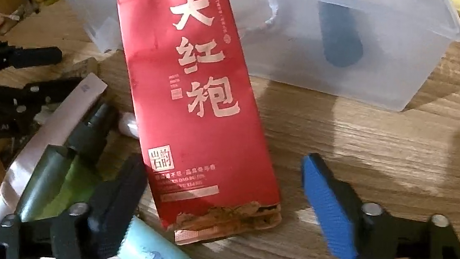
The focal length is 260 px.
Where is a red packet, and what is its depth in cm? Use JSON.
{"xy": [203, 146], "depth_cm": 10.5}
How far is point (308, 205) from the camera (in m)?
0.119
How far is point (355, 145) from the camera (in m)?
0.133
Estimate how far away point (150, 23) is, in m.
0.112
